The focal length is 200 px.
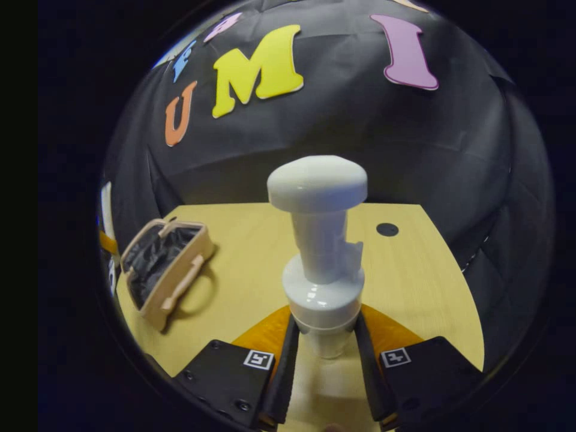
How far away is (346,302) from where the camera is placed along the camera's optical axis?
0.263 feet

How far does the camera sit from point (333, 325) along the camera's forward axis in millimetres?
89

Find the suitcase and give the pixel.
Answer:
(167, 270)

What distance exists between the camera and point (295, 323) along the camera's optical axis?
10.8 cm

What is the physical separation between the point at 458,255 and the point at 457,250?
4.4 cm

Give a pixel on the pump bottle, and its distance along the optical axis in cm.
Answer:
(321,252), 7.5 cm

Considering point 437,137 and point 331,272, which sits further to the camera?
point 437,137

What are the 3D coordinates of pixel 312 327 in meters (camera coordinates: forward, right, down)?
(0.094, 0.011, 0.071)

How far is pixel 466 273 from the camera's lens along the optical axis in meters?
0.639

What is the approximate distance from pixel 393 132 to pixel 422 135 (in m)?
0.093

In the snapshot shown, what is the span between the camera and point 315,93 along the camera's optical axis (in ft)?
1.491

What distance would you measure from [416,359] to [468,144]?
70.4 centimetres

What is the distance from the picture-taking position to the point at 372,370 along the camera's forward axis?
53mm

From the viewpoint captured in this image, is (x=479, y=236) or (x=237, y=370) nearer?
(x=237, y=370)

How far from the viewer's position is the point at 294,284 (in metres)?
0.092

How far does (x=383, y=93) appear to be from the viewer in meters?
0.412

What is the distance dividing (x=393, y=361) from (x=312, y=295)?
5.3cm

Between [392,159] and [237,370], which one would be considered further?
[392,159]

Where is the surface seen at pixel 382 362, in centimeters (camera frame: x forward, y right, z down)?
(5.4, 3.7, 7.0)
